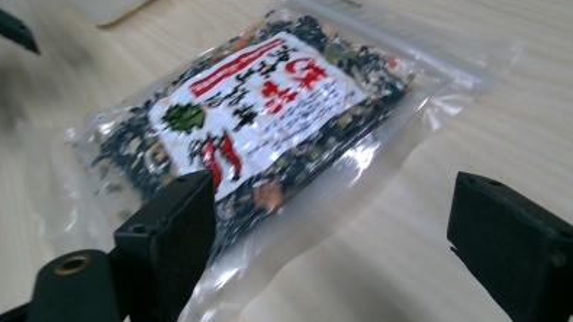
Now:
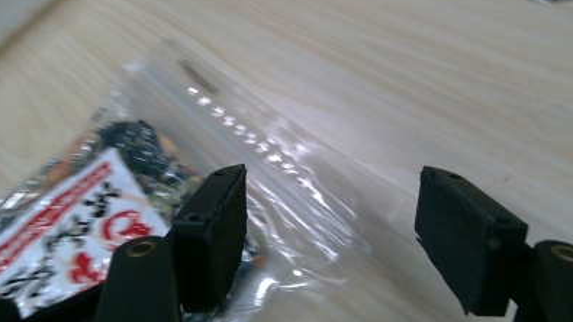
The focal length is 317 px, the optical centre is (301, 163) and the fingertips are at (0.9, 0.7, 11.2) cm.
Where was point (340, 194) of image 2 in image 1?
[472, 54]
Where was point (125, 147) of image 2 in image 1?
[293, 31]
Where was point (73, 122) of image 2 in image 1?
[236, 27]
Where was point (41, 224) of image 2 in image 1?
[231, 68]
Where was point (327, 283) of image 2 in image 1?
[464, 98]
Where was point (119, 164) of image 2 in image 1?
[291, 38]
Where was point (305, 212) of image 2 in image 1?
[446, 63]
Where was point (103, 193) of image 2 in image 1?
[282, 50]
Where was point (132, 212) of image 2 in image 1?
[308, 59]
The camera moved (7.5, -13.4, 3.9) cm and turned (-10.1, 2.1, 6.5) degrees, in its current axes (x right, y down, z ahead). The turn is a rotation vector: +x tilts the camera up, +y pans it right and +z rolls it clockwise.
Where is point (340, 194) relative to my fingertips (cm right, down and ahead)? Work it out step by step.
In image 1: (472, 54)
Lens distortion: small
Corrected for the turn = (472, 54) rotated by (10.1, -2.1, -6.5) degrees = (454, -30)
Disparity in y = -30 - 194 = -224 px
Pixels from centre = -30 - 163 = -193 px
Depth = (focal length * move down - pixels from centre * move ahead) / disparity = (317 * (-13.4) - (-193) * 3.9) / (-224) = (-4247.8 - (-752.7)) / (-224) = -3495.1 / (-224) = 15.6 cm
Right of the camera = (x - centre x) * depth / focal length = (340 - 301) * 15.6 / 317 = 1.9 cm
Down from the camera = (y - centre y) * depth / focal length = (194 - 163) * 15.6 / 317 = 1.5 cm
From the fingertips = (right, down, depth) - fingertips = (1.9, 1.5, 15.6) - (0.9, 0.7, 11.2) = (1.0, 0.8, 4.4) cm
Between the fingers? no
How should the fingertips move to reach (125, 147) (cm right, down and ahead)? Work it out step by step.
In image 1: (293, 31)
Lens distortion: small
Corrected for the turn = (293, 31) rotated by (10.1, -2.1, -6.5) degrees = (260, -38)
Disparity in y = -38 - 147 = -185 px
Pixels from centre = -38 - 163 = -201 px
Depth = (focal length * move down - pixels from centre * move ahead) / disparity = (317 * (-13.4) - (-201) * 3.9) / (-185) = (-4247.8 - (-783.9)) / (-185) = -3463.9 / (-185) = 18.7 cm
Right of the camera = (x - centre x) * depth / focal length = (125 - 301) * 18.7 / 317 = -10.4 cm
Down from the camera = (y - centre y) * depth / focal length = (147 - 163) * 18.7 / 317 = -0.9 cm
From the fingertips = (right, down, depth) - fingertips = (-10.4, -0.9, 18.7) - (0.9, 0.7, 11.2) = (-11.3, -1.6, 7.5) cm
Between the fingers? no
